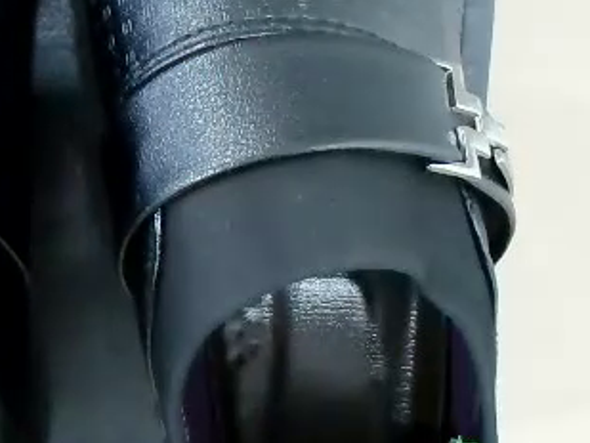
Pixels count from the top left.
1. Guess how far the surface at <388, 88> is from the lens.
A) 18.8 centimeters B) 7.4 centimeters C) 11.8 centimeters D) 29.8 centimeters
C
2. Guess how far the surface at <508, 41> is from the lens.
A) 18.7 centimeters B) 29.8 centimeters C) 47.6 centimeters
B
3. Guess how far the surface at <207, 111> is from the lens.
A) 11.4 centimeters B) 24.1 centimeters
A
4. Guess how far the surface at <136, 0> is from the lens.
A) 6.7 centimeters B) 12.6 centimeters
B
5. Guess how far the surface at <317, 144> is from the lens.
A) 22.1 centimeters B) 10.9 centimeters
B
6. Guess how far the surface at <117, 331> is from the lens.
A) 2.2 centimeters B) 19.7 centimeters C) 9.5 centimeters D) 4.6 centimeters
B
